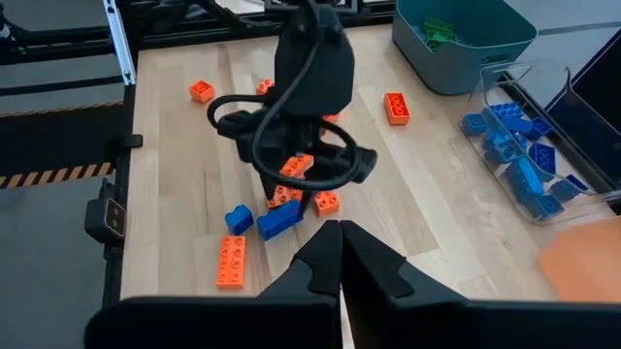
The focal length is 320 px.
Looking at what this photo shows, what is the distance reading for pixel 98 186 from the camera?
140.1cm

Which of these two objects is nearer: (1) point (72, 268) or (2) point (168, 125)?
(2) point (168, 125)

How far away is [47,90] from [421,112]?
206.0cm

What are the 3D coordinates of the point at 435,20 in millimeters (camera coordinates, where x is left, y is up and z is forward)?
(-282, 356, 721)

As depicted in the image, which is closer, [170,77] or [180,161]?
[180,161]

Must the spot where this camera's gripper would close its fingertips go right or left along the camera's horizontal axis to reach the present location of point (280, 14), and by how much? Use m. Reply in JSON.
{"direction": "left", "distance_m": 0.037}

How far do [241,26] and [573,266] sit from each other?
722mm

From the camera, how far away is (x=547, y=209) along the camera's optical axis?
1.486ft

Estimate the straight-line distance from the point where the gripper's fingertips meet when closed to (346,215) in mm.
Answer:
358

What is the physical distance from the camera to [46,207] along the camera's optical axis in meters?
1.332

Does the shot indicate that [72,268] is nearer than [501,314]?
No

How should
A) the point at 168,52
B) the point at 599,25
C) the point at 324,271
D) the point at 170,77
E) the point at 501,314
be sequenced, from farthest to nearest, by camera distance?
the point at 599,25
the point at 168,52
the point at 170,77
the point at 324,271
the point at 501,314

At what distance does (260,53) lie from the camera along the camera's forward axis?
0.675 meters

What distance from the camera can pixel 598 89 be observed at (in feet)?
4.526

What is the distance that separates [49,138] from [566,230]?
6.523ft

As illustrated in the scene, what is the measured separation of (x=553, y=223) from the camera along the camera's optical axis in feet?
1.532

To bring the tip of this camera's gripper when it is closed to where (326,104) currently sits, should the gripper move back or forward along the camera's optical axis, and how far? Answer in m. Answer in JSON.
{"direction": "forward", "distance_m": 0.152}

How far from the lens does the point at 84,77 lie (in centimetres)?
180.7

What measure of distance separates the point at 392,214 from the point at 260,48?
1.516 ft

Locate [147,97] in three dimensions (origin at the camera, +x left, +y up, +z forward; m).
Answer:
(0.308, 0.146, 0.585)

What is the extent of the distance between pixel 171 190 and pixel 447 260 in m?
0.410

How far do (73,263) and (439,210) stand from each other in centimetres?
136.3

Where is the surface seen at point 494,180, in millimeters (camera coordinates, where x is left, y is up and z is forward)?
(-295, -8, 510)

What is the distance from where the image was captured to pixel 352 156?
1.052ft

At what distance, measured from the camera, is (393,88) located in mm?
629

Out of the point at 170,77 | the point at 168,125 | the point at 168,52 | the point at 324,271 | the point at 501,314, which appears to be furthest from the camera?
the point at 168,52

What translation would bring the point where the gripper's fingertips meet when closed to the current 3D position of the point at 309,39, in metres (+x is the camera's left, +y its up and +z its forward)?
(0.013, 0.121, 0.128)
